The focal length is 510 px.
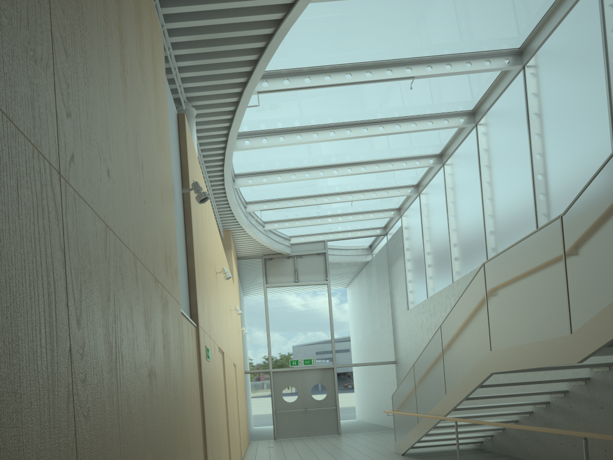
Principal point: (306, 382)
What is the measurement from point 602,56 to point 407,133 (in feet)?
12.3

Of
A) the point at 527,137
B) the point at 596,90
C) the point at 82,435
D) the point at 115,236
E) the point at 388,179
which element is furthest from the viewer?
the point at 388,179

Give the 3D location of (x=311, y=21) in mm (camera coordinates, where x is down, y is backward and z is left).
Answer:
(-4433, -6247, -63)

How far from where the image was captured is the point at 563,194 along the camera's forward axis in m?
6.80

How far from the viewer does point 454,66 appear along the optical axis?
7.46 metres

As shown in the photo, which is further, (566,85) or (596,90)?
(566,85)

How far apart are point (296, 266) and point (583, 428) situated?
10.8 meters

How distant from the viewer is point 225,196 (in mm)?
10439

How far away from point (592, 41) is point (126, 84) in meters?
6.09

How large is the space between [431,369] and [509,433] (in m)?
2.10

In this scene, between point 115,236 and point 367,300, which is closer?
point 115,236

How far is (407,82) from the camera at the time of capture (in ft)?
26.0

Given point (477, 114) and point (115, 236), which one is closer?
point (115, 236)

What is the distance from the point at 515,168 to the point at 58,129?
7.98 meters

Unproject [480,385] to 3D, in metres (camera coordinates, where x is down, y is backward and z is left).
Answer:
(0.04, -6.12, -2.09)

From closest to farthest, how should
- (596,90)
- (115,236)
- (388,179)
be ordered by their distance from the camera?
(115,236)
(596,90)
(388,179)

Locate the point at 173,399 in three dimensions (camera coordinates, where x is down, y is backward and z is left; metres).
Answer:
(0.11, -3.26, 0.85)

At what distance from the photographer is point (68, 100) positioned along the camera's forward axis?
1.71 meters

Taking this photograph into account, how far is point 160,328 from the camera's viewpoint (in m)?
3.01

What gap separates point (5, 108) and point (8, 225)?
11.8 inches

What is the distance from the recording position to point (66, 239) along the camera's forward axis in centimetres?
160

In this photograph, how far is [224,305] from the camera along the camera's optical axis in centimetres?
867

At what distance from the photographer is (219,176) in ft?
30.7
